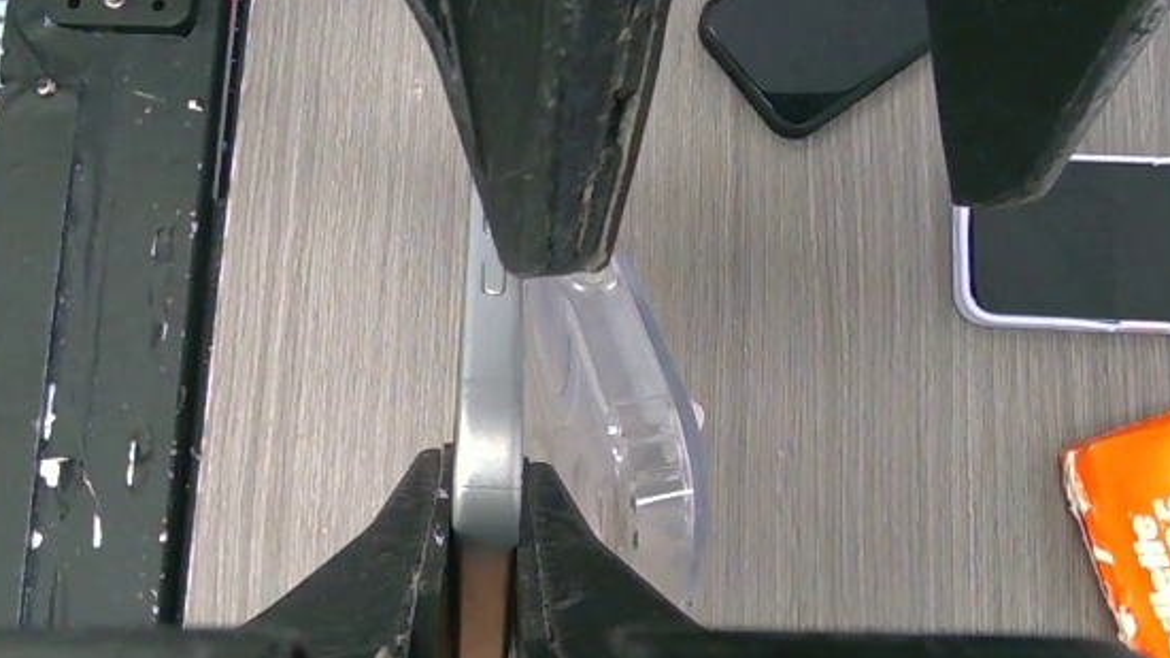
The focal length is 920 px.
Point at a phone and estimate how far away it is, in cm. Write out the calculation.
Pixel: (1166, 245)
Edge pixels: (1139, 330), (1144, 158)
Size in the image = sqrt((1144 - 1139)**2 + (330 - 158)**2) = 172 px
Actual size ~ 7.6 cm
Distance from the camera = focal length * actual size / size in the image = 920 * 7.6 / 172 = 40.7 cm
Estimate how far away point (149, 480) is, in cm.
40.3
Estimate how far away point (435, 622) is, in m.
0.094
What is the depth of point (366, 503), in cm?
39.9
